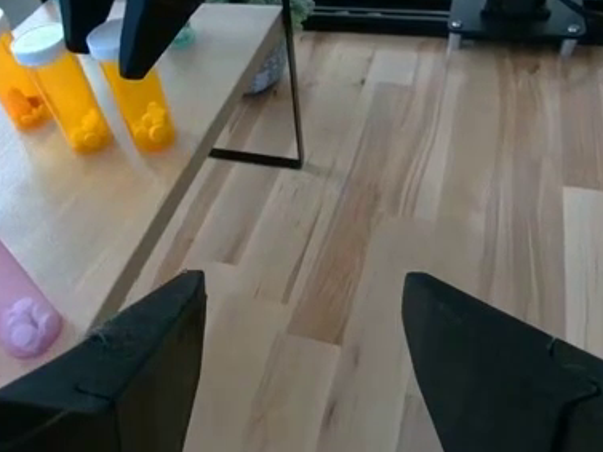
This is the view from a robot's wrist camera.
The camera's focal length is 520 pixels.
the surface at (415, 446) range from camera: 29.7 cm
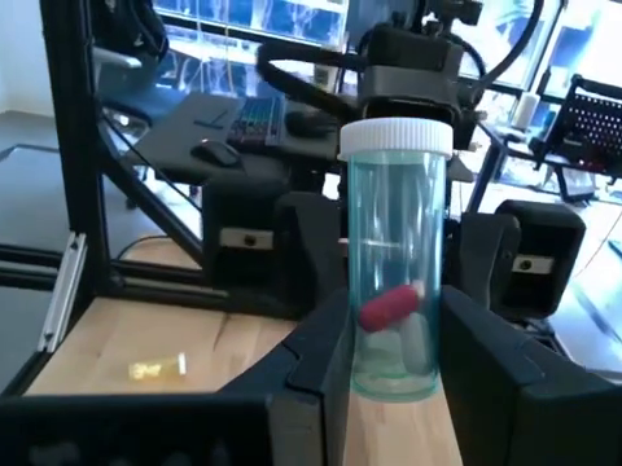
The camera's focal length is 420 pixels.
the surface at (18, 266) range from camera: 66.3 cm
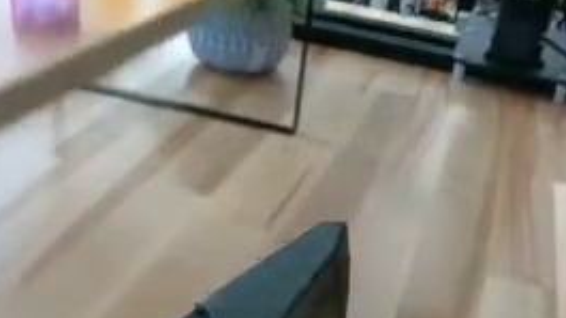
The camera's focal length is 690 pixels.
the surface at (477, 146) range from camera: 55.3 cm
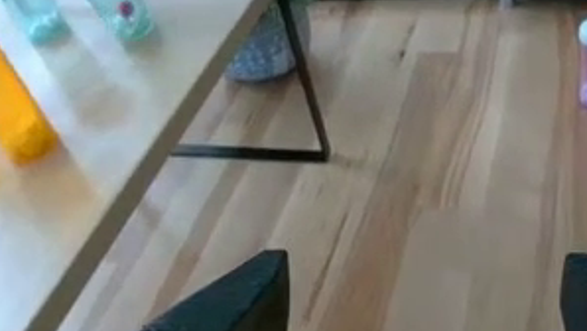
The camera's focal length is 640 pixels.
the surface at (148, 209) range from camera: 47.7 cm
